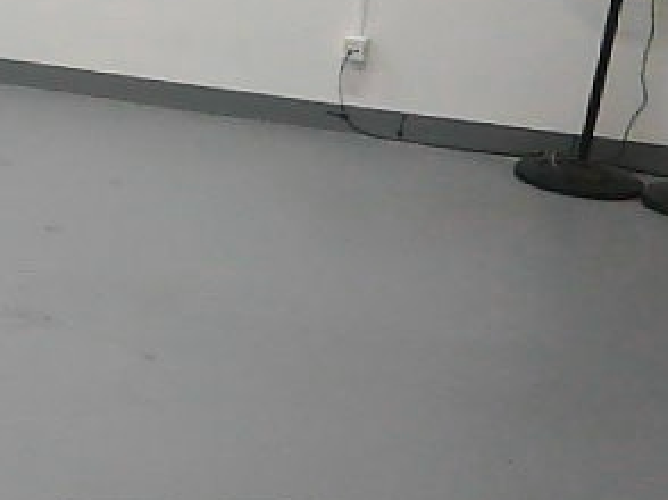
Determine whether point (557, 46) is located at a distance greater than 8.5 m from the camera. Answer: Nope
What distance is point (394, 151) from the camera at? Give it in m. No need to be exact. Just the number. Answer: 3.8
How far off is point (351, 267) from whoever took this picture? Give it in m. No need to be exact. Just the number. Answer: 2.8
